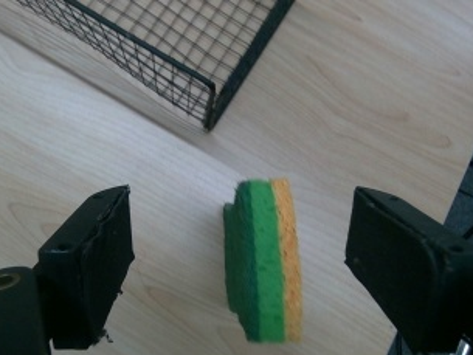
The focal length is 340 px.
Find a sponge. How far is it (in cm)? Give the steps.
Position in the image: (261, 262)
Opposite edges: (258, 180), (266, 341)
Apparent span = sqrt((266 - 258)^2 + (341 - 180)^2) = 161 px
Physical span ≈ 7.4 cm
Distance = focal length * physical span / apparent span = 340 * 7.4 / 161 = 15.6 cm
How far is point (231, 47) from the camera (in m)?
0.27
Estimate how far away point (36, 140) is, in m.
0.25
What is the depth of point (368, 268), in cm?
8.7
